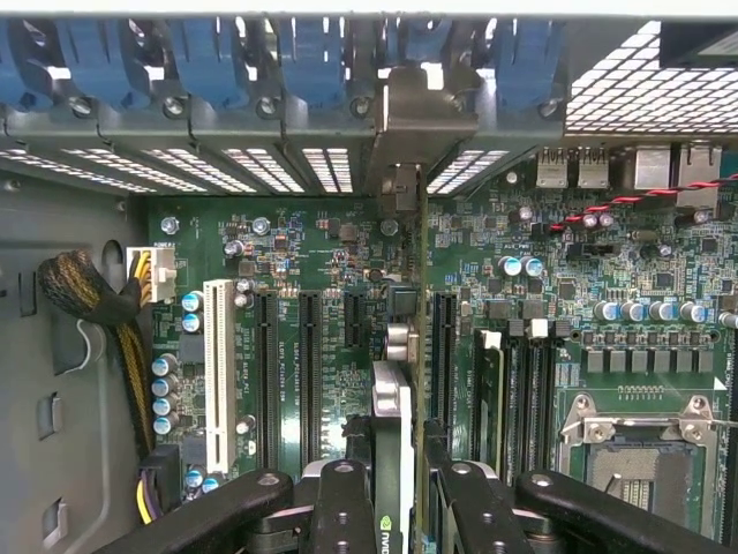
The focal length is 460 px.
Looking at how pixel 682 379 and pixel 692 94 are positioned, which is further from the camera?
pixel 682 379

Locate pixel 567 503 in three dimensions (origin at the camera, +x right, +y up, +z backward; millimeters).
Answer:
(41, -45, -91)

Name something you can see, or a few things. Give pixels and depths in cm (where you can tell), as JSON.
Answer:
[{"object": "processor socket", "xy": [640, 463], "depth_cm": 21.4}, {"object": "gpu", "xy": [392, 398]}]

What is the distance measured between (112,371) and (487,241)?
0.570 ft

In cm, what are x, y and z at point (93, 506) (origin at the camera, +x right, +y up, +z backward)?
(-10.9, -8.9, -17.9)

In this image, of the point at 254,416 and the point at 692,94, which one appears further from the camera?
the point at 254,416

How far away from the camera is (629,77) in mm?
118

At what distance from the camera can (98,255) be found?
0.18m

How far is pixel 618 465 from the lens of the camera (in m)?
0.21

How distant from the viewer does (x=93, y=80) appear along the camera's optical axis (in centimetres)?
8.7

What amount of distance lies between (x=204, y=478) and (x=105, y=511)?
0.133 feet

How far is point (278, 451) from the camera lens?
21.3 cm

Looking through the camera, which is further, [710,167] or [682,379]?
[682,379]

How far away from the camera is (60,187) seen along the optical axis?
156 millimetres

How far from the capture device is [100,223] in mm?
181

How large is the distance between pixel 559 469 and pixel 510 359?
0.06m

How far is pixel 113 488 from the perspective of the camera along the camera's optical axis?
192 mm

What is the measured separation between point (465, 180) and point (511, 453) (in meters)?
0.13
